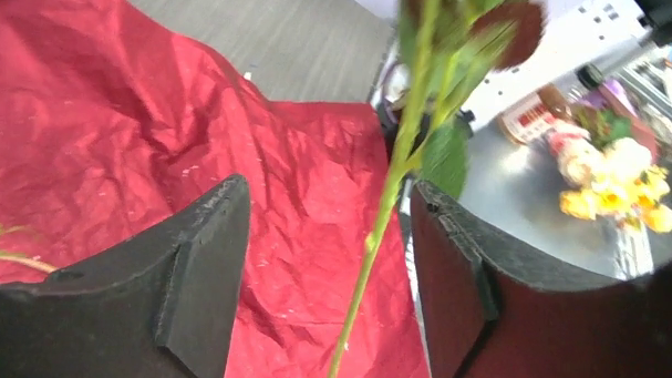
the wrapping paper at (60, 121) left or right of hand	Left
the wrapping paper at (60, 121) z-depth	41.5 centimetres
